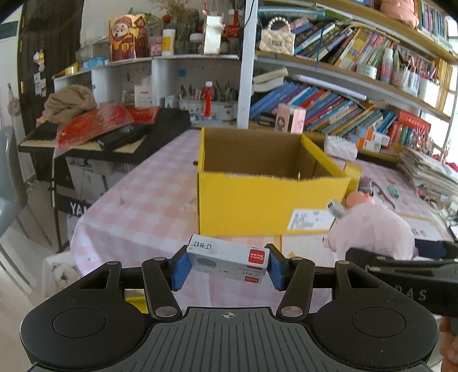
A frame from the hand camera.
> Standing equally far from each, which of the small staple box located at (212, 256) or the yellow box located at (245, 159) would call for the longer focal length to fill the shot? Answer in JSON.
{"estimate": "the small staple box"}
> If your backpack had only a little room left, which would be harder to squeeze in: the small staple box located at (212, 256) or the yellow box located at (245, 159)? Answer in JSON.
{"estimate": "the yellow box"}
